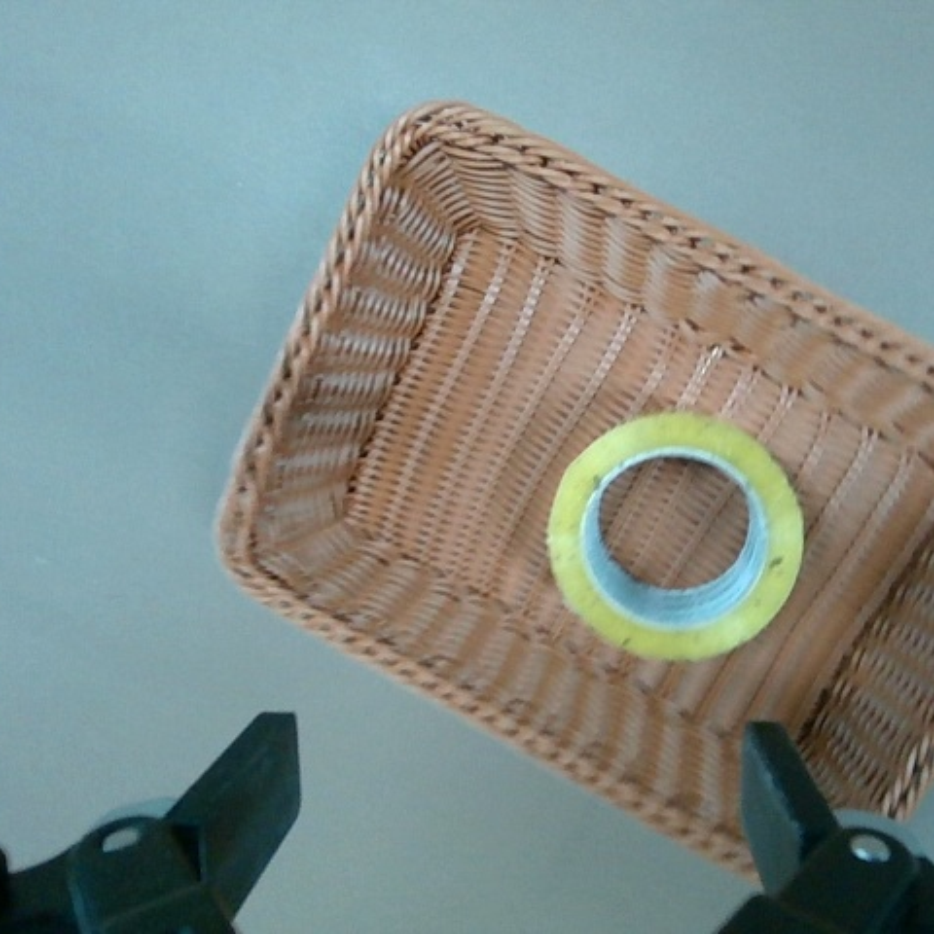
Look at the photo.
gap between jaw tips and the brown basket near (508, 302)?
=> 261 millimeters
Can you see if the tape near (650, 621) is left of the fingertips?
=> no
fingertips to the tape near (650, 621), forward component along the gripper's axis only?
=> 179 millimeters
